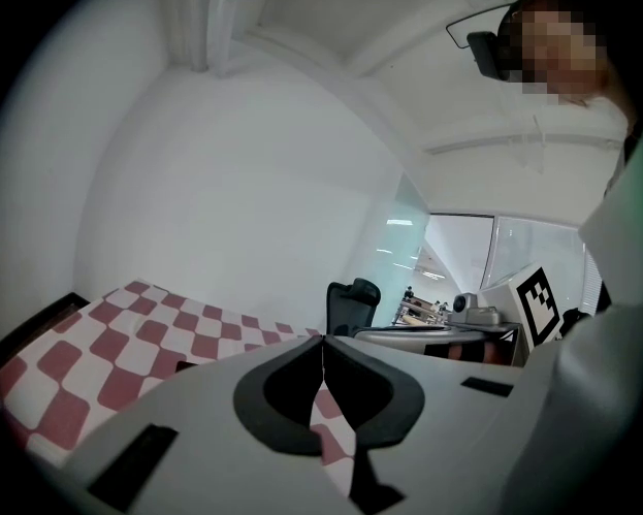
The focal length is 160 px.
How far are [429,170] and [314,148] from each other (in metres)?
2.175

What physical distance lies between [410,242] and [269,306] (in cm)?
180.3

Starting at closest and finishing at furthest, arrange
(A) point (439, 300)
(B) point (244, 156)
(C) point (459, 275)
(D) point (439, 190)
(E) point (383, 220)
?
(B) point (244, 156), (E) point (383, 220), (D) point (439, 190), (C) point (459, 275), (A) point (439, 300)

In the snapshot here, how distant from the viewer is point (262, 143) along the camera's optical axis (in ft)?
3.032

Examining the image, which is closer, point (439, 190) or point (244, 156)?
point (244, 156)

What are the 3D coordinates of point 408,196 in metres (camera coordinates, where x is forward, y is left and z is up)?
(1.706, -1.064, 0.753)

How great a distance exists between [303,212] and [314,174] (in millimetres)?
314

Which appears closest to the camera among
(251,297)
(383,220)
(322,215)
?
(251,297)

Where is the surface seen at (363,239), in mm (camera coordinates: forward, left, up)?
(1506, -418, 174)

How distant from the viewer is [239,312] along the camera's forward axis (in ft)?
3.468

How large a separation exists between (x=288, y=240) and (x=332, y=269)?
1.604ft

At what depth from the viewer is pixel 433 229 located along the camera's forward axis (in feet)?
7.698

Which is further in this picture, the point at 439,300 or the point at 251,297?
the point at 439,300

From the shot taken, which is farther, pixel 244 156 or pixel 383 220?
pixel 383 220

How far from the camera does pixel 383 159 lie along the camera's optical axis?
1457 millimetres

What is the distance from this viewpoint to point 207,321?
0.404 metres

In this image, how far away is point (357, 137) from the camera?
1.273 meters

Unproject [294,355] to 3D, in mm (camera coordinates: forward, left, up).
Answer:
(74, 14, -52)

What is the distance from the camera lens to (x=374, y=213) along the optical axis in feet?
4.943

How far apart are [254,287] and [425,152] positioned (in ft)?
10.448

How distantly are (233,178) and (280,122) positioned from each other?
56.3 centimetres

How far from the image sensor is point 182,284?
2.745 ft

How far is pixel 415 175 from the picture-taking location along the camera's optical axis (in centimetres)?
196.3
